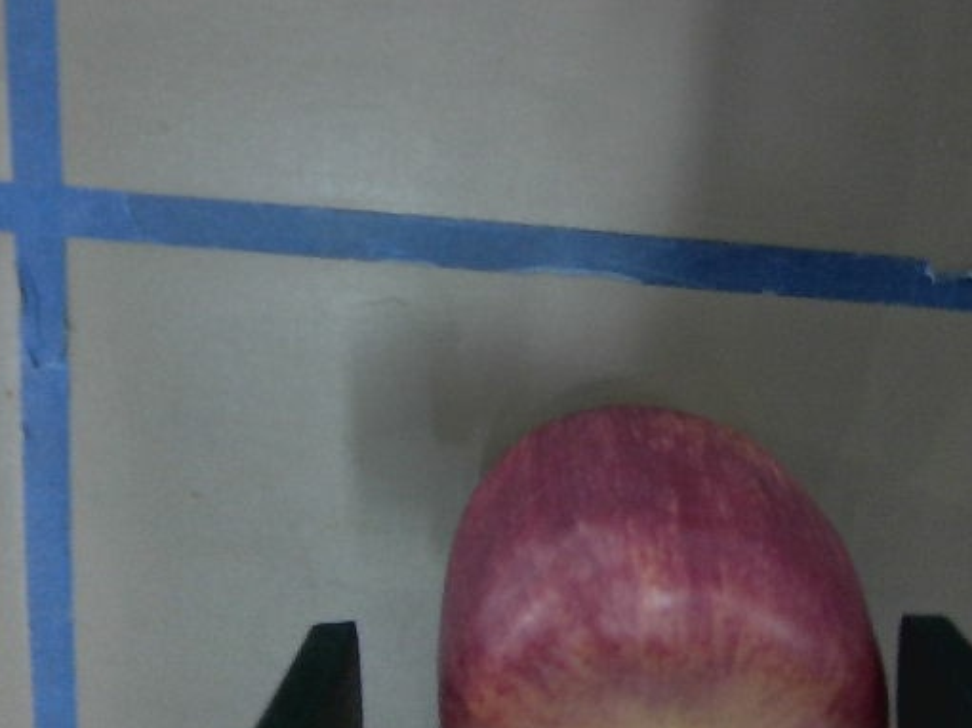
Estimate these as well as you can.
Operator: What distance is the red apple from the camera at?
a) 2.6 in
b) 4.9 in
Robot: b
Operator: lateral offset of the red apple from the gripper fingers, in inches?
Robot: Right by 0.1 in.
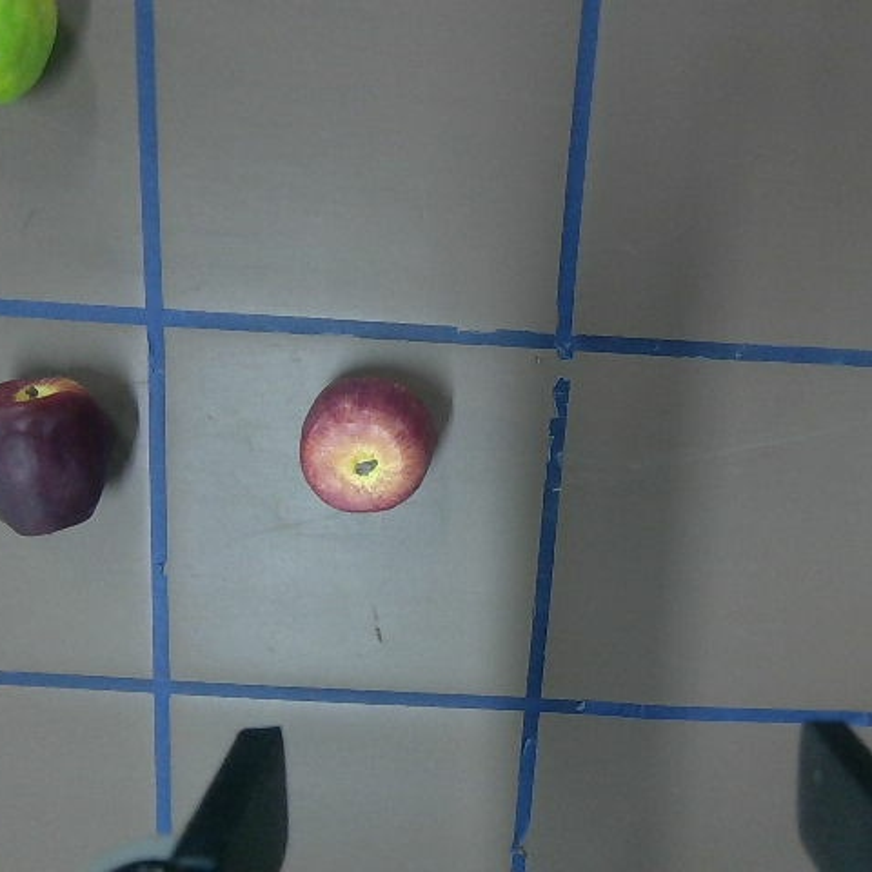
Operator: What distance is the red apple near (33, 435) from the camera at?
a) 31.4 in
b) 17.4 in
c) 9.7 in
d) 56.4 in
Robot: b
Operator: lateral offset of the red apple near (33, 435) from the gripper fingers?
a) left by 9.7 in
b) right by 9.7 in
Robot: a
